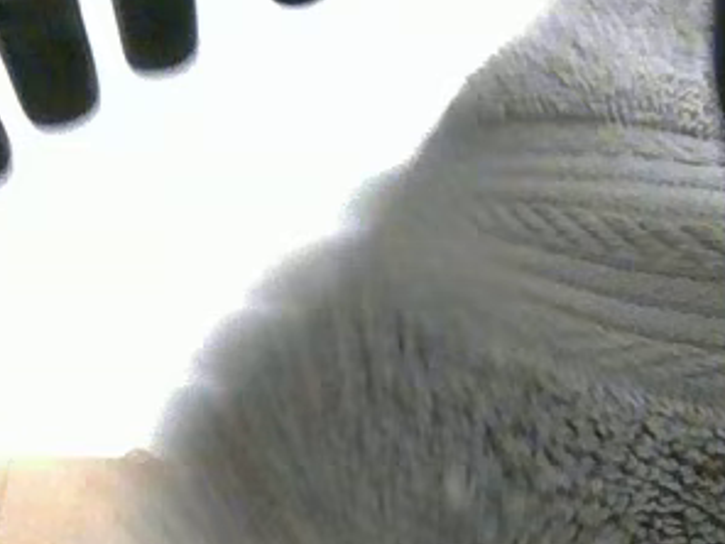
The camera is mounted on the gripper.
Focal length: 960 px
<question>Tell which is farther away: point (214, 128) or point (23, 496).
[A] point (214, 128)
[B] point (23, 496)</question>
<answer>[A]</answer>
<question>Tell which is farther away: point (131, 194) or point (99, 486).
[A] point (99, 486)
[B] point (131, 194)</question>
<answer>[B]</answer>
<question>Give me the range from the camera to point (155, 256).
[A] 10.6 inches
[B] 7.5 inches</question>
<answer>[A]</answer>
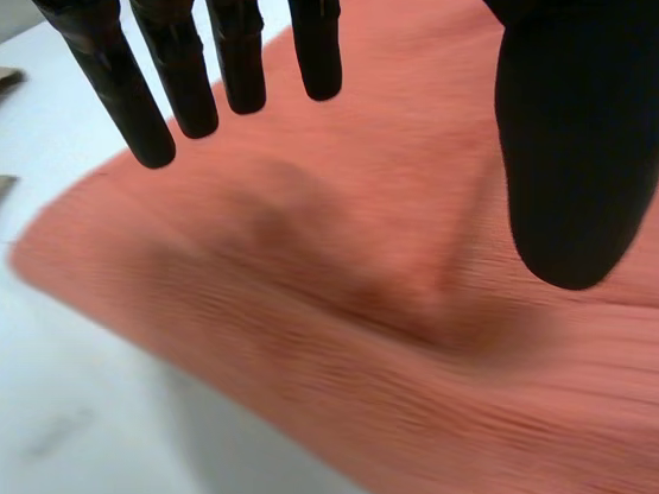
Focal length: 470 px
<question>Tell which is farther away: point (520, 394) or the towel at pixel (416, 306).
[A] point (520, 394)
[B] the towel at pixel (416, 306)</question>
<answer>[B]</answer>
<question>Tell which is farther away: point (42, 285) or point (607, 365).
[A] point (42, 285)
[B] point (607, 365)</question>
<answer>[A]</answer>
<question>Give me the range from the camera to point (145, 272).
[A] 5.5 inches
[B] 8.6 inches
[C] 13.6 inches
[D] 3.5 inches</question>
<answer>[B]</answer>
